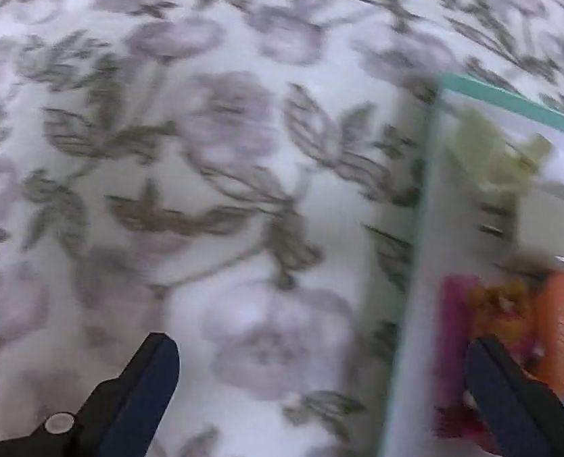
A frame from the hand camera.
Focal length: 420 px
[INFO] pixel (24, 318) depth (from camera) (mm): 185
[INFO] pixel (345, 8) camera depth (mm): 263
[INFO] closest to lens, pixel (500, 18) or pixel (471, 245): pixel (471, 245)
